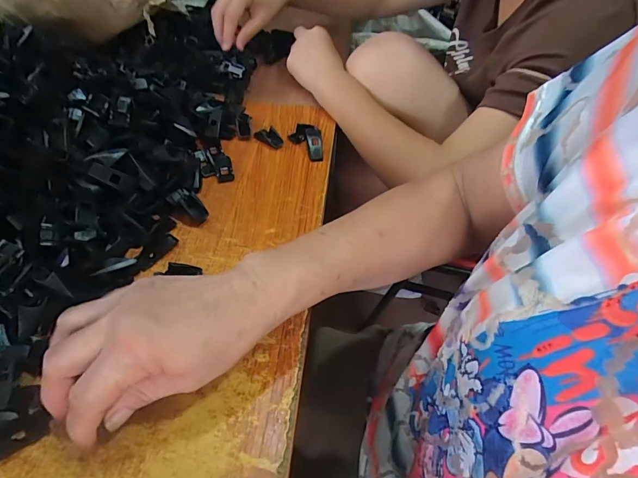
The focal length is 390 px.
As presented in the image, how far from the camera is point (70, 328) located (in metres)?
0.246

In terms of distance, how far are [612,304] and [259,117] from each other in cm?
45.5

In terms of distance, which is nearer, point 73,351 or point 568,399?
point 568,399

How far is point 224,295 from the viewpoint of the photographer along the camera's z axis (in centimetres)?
24.6

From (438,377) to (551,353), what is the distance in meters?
0.102

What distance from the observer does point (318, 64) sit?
533mm

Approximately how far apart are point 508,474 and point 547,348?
0.065 m

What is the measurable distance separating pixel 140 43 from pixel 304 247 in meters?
0.486

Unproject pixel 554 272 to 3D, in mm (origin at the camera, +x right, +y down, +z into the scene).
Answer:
(115, 17, 191)

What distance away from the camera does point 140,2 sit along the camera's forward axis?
1.842 feet

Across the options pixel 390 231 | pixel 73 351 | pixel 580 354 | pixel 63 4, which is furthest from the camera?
pixel 63 4

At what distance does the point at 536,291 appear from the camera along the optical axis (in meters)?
0.199

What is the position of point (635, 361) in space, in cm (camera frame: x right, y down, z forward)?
(13.2, 5.1, 16.3)

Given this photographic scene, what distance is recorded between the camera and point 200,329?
0.748 ft

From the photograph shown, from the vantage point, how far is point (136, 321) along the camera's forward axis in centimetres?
22.1

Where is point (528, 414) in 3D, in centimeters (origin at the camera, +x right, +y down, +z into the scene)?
(10.2, 8.5, 19.0)

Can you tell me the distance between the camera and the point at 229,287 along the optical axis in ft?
0.824

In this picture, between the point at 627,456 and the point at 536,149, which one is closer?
the point at 627,456

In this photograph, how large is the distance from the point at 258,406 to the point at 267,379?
0.020 meters

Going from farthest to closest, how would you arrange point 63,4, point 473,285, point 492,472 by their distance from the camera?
1. point 63,4
2. point 473,285
3. point 492,472

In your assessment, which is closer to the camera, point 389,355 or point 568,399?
point 568,399

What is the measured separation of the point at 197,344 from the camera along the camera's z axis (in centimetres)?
22.5

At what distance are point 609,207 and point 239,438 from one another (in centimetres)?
25.3
